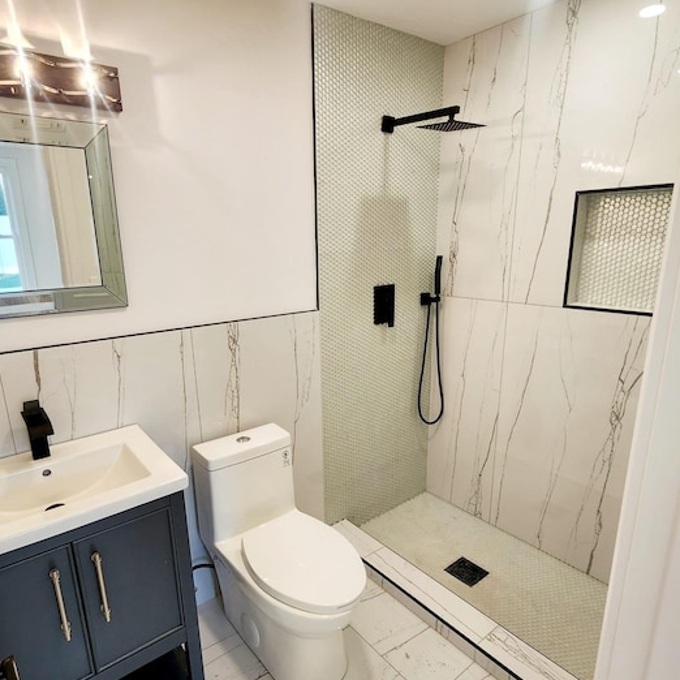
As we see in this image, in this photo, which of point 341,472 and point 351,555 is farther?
point 341,472

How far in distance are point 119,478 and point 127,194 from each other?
985mm

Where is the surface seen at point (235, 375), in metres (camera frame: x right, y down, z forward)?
(-0.45, 0.16, 2.00)

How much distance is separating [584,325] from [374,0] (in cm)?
161

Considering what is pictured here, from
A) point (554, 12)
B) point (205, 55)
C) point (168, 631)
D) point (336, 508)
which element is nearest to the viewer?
point (168, 631)

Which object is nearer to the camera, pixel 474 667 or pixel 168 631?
pixel 168 631

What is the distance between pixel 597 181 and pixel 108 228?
191cm

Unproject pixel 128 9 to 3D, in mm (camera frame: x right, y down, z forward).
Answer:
(-699, -1084, 1559)

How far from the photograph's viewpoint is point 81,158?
1.52 metres

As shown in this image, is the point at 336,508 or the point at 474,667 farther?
the point at 336,508

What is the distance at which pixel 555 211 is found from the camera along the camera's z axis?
216 centimetres

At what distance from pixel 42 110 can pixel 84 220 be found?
1.11 feet

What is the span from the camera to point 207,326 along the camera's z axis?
1.89 m

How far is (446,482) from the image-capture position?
2.84m

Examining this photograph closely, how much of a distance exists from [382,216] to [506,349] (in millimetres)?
909

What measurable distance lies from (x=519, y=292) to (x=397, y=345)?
66cm

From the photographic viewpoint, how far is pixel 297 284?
7.03 feet

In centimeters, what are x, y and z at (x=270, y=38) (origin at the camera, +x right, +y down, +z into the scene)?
(-28, -119, 190)

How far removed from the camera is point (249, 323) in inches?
79.0

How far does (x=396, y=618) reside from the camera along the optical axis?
2.04 metres

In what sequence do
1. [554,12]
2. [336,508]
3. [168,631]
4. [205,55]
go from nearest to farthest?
[168,631], [205,55], [554,12], [336,508]

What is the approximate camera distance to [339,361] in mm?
2353

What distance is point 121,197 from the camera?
163 cm
